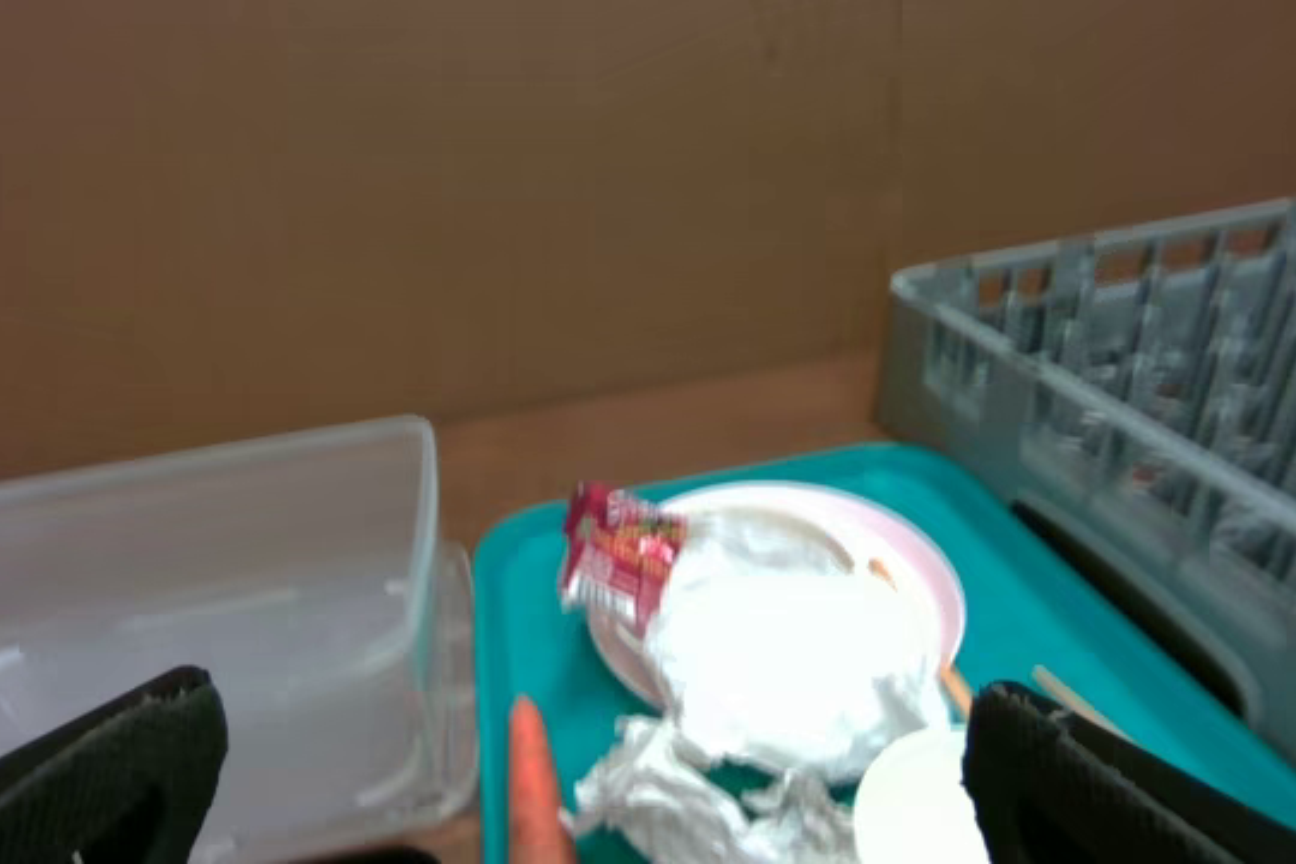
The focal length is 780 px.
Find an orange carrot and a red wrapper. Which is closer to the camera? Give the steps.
Orange carrot: at (538, 781), depth ≈ 31.7 cm
Red wrapper: at (625, 536), depth ≈ 37.8 cm
Depths: 31.7 < 37.8
Answer: orange carrot
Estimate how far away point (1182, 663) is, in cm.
34.9
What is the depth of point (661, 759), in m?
0.28
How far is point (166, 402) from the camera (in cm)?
62.9
